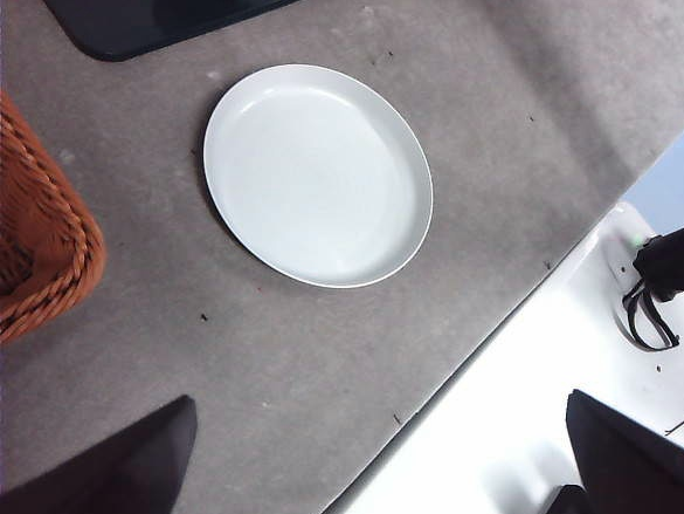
Operator: The empty plate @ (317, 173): how do the jaws need to move on all three axes to get there?
A. 5.4 centimetres right, 0.1 centimetres up and 32.3 centimetres forward
B. 5.4 centimetres left, 0.1 centimetres up and 32.3 centimetres forward
Robot: B. 5.4 centimetres left, 0.1 centimetres up and 32.3 centimetres forward
Operator: I want to know the distance between the gripper fingertips and the basket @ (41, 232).
A. 17.7 centimetres
B. 26.3 centimetres
Robot: B. 26.3 centimetres
